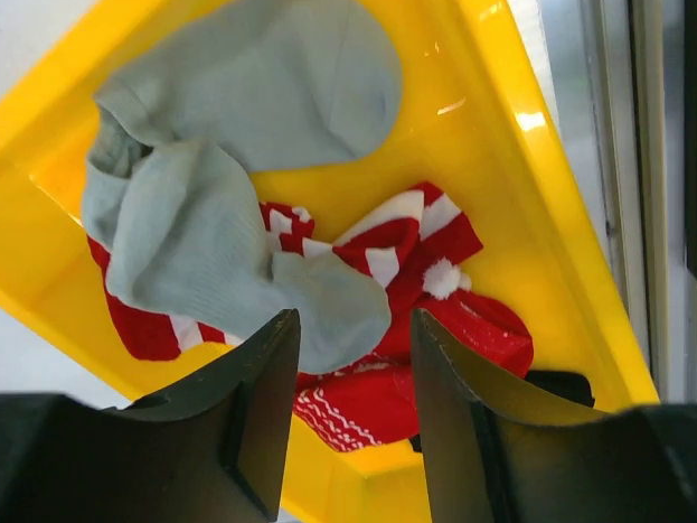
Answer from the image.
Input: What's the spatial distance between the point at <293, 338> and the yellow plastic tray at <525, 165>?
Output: approx 9.9 centimetres
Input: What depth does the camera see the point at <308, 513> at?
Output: The point at <308, 513> sits about 31.6 centimetres away.
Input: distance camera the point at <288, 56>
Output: Somewhere near 17.6 centimetres.
